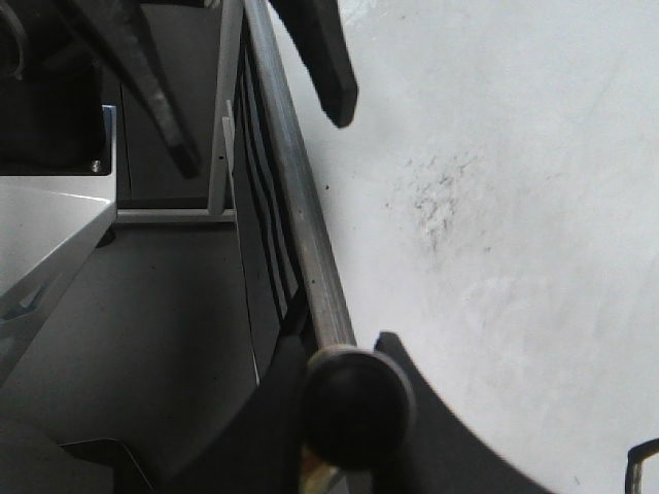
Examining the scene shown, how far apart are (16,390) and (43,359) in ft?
0.258

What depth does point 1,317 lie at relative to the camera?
1.316ft

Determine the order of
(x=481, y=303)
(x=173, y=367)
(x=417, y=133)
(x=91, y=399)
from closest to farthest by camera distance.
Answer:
(x=481, y=303), (x=417, y=133), (x=91, y=399), (x=173, y=367)

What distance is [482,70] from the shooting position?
0.911 ft

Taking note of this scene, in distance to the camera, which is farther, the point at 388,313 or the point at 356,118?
the point at 356,118

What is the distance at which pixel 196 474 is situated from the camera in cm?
6.6

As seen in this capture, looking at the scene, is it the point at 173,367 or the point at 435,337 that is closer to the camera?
the point at 435,337

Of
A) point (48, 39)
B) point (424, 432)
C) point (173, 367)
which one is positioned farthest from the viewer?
point (173, 367)

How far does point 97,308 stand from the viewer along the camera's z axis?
1223 millimetres

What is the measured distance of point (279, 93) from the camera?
0.374m

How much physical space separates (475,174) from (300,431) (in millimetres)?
198

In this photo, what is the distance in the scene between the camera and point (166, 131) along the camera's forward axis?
0.439ft

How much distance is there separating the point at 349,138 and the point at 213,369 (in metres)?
0.985

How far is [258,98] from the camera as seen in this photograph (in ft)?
1.371

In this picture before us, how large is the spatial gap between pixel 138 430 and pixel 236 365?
24.4 centimetres

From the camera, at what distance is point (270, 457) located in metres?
0.070

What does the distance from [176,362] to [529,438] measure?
1097mm

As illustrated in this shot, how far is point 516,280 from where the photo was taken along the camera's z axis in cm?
22.1

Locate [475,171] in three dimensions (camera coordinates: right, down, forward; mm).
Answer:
(71, -33, 255)

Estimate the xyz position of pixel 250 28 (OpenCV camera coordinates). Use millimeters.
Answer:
(-71, -177, 432)

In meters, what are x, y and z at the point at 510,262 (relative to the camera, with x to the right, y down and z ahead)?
(0.079, 0.012, 0.226)

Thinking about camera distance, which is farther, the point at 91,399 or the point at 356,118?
the point at 91,399

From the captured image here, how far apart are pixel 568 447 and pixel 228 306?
1.163m
